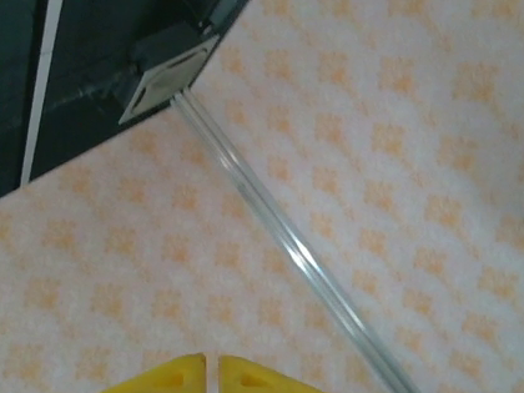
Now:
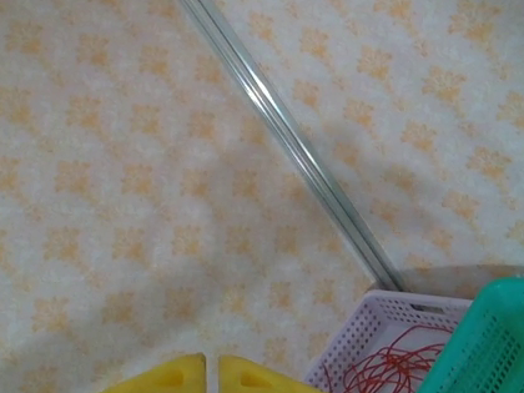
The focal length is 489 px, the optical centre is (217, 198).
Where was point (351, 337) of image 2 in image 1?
out of view
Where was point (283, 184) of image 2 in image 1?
[348, 367]
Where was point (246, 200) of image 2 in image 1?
[313, 384]
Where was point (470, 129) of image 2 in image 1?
out of view
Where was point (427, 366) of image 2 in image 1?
out of view
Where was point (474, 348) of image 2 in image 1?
out of view
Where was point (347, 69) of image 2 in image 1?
[404, 264]
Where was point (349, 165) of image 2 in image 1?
[412, 349]
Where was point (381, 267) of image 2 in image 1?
out of view
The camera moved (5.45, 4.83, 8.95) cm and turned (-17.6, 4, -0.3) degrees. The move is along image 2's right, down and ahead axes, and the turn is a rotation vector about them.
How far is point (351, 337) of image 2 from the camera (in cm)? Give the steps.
In image 1: out of view, so can't triangulate
Depth: about 88.3 cm
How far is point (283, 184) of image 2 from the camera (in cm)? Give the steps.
In image 1: (348, 367)
Lens distortion: small
Corrected for the turn = (348, 367) rotated by (17.6, -4, 0.3) degrees = (305, 210)
Parallax in y = 210 - 184 = 26 px
Pixels from centre = 210 - 198 = 12 px
Depth = (focal length * move down - pixels from centre * move ahead) / parallax = (489 * 4.83 - 12 * 8.95) / 26 = (2361.87 - 107.4) / 26 = 2254.47 / 26 = 86.7 cm
